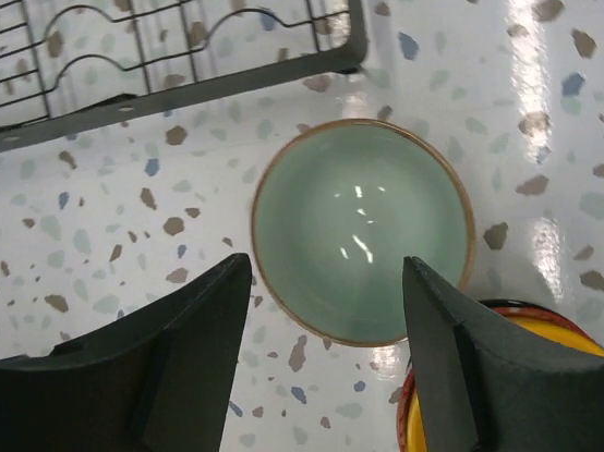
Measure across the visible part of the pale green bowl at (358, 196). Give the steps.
Real size ≈ 11.7 cm
Edge pixels: (277, 300), (442, 157)
Size in pixels = √((442 - 277)² + (300 - 157)²) = 218 px
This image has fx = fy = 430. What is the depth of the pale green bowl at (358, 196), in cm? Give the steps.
Depth = focal length × real size / size in pixels = 430 × 11.7 / 218 = 23.1 cm
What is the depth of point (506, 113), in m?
0.277
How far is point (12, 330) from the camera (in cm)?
38.1
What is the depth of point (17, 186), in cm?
36.3
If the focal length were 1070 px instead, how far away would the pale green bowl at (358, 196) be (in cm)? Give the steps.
Depth = focal length × real size / size in pixels = 1070 × 11.7 / 218 = 57.4 cm
